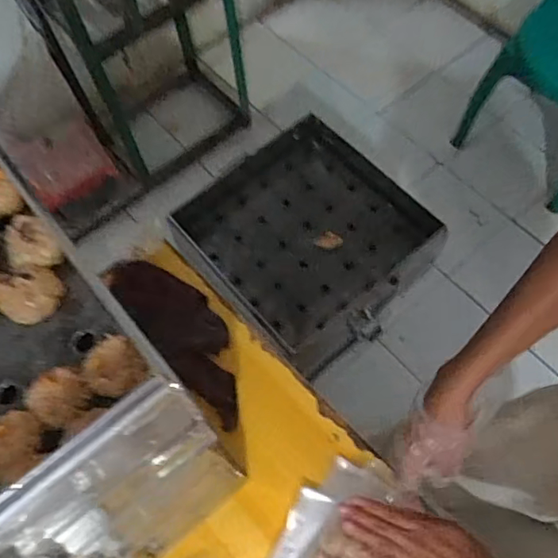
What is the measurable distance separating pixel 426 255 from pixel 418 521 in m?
0.54

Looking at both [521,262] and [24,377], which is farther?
[521,262]

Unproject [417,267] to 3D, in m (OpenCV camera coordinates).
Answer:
(0.273, -0.022, 1.071)

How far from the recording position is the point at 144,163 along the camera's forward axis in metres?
1.77

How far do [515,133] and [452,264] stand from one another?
0.61 m

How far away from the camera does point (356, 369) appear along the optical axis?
1.58 metres

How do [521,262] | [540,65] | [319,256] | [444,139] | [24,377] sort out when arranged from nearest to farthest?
[24,377]
[319,256]
[540,65]
[521,262]
[444,139]

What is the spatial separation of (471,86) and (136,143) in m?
1.28

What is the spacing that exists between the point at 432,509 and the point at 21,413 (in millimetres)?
528

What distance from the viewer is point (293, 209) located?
118.8 centimetres

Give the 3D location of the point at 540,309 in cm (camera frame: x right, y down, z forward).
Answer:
(28.2, 3.3, 58.8)

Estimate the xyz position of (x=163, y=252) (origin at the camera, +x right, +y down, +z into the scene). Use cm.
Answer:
(-18.9, -4.4, 88.8)

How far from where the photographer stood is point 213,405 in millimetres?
787

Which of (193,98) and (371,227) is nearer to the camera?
(371,227)

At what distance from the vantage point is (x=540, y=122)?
199.0 centimetres

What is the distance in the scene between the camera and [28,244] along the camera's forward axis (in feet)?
1.31

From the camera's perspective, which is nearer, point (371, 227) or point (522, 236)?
point (371, 227)

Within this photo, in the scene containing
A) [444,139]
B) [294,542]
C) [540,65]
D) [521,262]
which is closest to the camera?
[294,542]

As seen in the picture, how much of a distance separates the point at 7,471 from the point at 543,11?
1.96m

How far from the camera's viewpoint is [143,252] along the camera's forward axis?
2.928ft

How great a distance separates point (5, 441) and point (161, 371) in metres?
0.12

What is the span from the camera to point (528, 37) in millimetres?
1677

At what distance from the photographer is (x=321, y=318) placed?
41.57 inches
